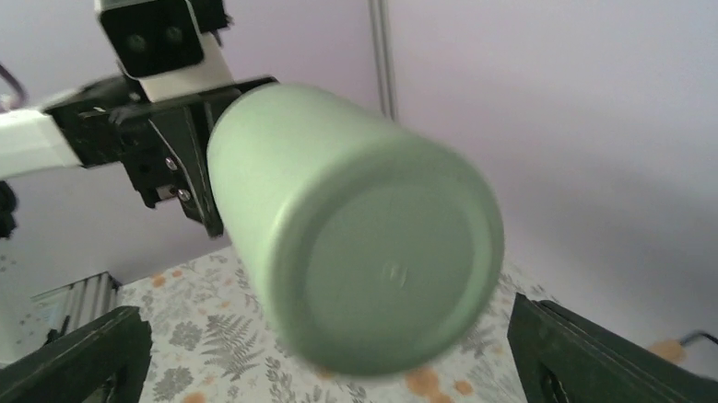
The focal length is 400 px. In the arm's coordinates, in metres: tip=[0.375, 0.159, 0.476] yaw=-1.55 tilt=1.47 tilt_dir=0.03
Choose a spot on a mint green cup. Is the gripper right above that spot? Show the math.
Mint green cup: pixel (358, 209)
Spot straight below the gripper: (336, 326)
Gap right in the image: about 0.008 m
Gap up in the image: about 0.003 m
Image right, in the arm's axes = (cos(yaw), sin(yaw)) = (cos(-1.55), sin(-1.55)) = (0.021, -1.000)
Image up, in the arm's axes = (-sin(yaw), cos(yaw)) = (1.000, 0.021)
Move = gap right * image right + gap up * image up = 0.008 * (0.021, -1.000) + 0.003 * (1.000, 0.021) = (0.003, -0.008) m
Goal = tip + move = (0.375, 0.159) + (0.003, -0.008) = (0.378, 0.151) m
Length of the move = sqrt(0.003^2 + (-0.008)^2) = 0.009 m
Lined up (within 0.02 m)? 0.009 < 0.02, so yes
